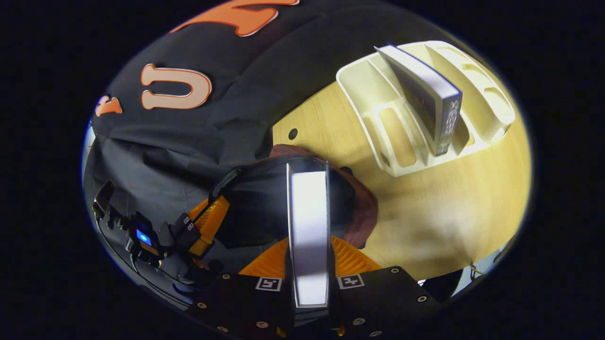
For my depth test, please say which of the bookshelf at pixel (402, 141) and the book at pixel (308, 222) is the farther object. bookshelf
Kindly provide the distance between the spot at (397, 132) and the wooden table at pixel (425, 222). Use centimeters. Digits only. 25.4
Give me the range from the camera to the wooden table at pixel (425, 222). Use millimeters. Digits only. 240
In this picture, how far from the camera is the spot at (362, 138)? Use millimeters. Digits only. 400
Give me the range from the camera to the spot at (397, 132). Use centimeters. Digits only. 31.5
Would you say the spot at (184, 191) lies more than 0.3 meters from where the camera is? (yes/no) Yes
